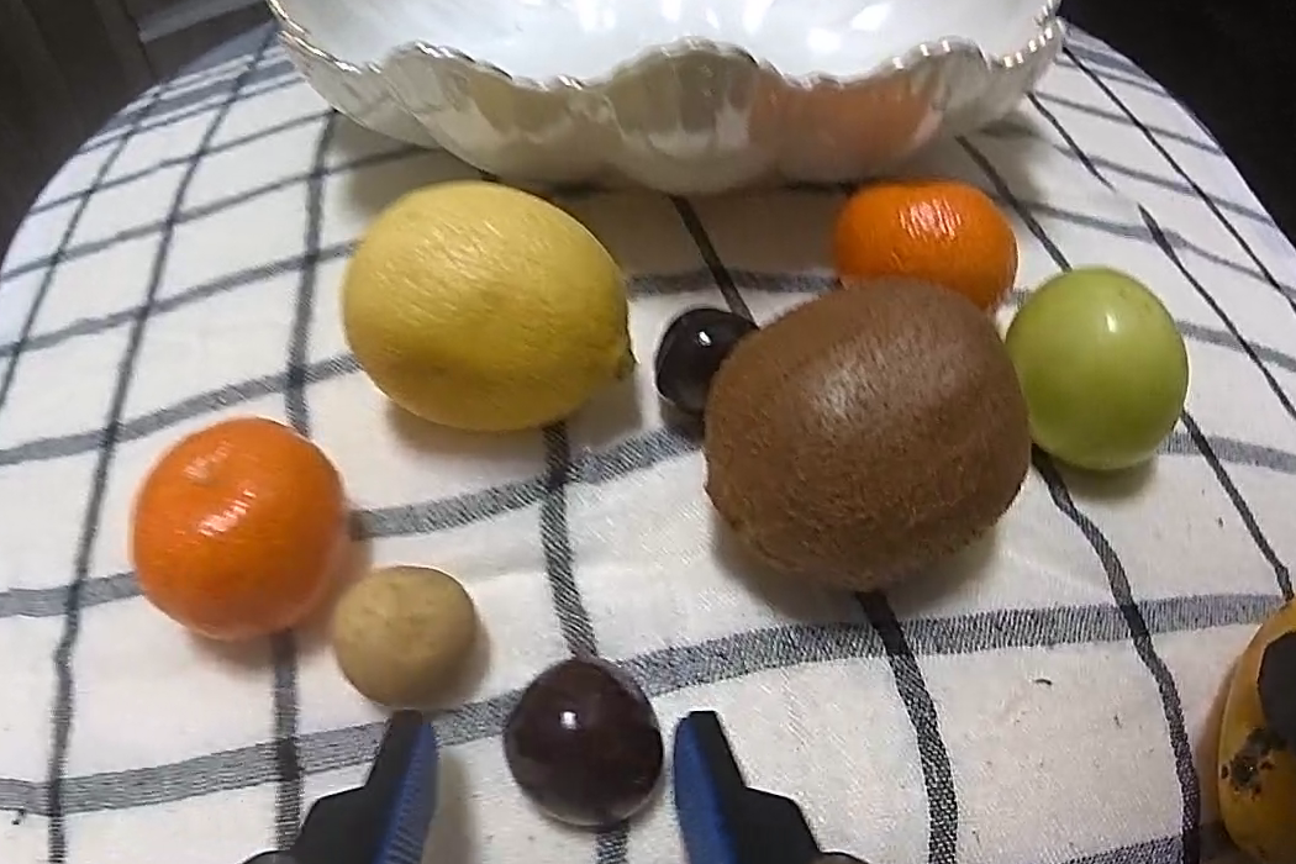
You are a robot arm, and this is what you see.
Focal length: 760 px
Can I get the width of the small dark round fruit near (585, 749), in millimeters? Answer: Around 27 mm
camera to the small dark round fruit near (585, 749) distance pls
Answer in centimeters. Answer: Around 11.5 cm
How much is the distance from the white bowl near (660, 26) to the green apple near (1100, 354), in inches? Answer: Around 10.0 in
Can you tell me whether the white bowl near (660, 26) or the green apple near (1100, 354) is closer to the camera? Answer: The green apple
